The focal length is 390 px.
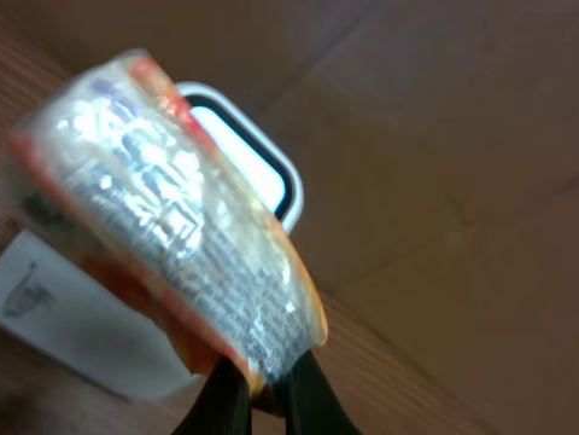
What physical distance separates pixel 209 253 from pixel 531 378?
0.349 meters

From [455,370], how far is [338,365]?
0.128 m

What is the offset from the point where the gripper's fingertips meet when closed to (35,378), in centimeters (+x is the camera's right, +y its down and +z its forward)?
(-10.3, 3.3, 6.4)

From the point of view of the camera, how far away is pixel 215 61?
0.218 metres

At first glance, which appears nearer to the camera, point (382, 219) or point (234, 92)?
point (234, 92)

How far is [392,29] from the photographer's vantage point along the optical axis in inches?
7.32

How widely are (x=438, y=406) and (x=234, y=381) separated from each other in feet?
1.099

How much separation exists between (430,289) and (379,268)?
40 millimetres

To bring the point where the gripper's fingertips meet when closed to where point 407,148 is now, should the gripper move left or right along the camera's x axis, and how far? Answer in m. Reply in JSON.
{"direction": "right", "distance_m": 0.069}

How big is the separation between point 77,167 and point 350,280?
253mm

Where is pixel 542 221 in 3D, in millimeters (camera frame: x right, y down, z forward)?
(147, 2, 230)

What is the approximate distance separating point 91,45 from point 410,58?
0.607 ft

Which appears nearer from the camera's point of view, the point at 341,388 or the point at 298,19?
the point at 298,19

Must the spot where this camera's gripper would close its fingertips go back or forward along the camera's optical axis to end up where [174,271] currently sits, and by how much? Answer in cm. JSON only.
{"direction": "back", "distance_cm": 1.9}

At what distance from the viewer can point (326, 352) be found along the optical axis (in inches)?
11.06

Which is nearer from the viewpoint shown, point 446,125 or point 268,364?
point 268,364

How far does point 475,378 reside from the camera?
0.344m

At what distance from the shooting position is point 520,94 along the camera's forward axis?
0.190m

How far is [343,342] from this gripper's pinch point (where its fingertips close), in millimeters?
215

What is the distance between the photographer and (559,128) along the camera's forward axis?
0.195m

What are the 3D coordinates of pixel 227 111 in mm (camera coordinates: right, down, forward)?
(-30, -51, 189)

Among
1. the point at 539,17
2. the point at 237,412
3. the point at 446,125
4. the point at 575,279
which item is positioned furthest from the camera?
the point at 575,279

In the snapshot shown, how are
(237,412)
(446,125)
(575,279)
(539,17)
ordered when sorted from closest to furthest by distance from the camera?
(237,412) → (539,17) → (446,125) → (575,279)

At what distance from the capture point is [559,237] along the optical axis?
23.3 cm

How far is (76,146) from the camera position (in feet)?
0.235

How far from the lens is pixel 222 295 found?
7.9 cm

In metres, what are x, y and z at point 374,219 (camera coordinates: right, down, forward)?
(0.056, 0.001, 0.260)
